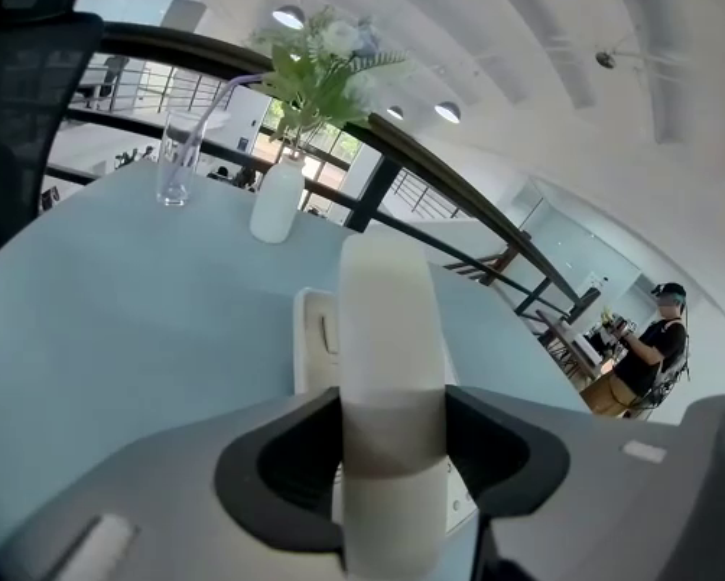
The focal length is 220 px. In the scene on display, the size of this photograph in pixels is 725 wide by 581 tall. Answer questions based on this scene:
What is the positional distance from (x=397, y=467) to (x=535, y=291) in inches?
65.32

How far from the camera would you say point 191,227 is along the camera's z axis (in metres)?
0.261

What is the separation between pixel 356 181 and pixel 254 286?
6.221 m

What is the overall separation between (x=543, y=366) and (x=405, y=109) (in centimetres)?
649.9

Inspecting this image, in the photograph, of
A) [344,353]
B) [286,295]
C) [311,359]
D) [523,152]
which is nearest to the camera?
[344,353]

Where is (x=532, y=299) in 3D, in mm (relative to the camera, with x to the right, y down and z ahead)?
(1180, 78, 1261)

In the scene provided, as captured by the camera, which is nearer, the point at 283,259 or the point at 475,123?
the point at 283,259

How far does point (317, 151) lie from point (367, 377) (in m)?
6.613

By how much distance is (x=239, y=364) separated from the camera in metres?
0.171

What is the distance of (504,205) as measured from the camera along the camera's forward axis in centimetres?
333.7

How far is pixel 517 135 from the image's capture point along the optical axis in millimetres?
2857

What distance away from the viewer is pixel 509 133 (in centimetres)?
301.3

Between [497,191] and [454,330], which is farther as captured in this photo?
[497,191]

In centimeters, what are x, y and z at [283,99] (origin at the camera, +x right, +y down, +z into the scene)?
(-10.2, -22.6, 20.5)

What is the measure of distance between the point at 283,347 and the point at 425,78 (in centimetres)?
621.2

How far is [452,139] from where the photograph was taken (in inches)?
169.58

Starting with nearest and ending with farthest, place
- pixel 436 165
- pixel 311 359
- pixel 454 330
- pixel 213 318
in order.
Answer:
pixel 311 359, pixel 213 318, pixel 454 330, pixel 436 165

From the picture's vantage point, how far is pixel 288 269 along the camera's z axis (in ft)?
0.980

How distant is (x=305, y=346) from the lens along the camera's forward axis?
14.9 cm

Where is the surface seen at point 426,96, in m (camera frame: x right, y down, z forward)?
(1.495, -4.965, 4.230)

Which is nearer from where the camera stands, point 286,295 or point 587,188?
point 286,295

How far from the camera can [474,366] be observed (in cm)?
33.5

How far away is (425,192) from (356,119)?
5253mm
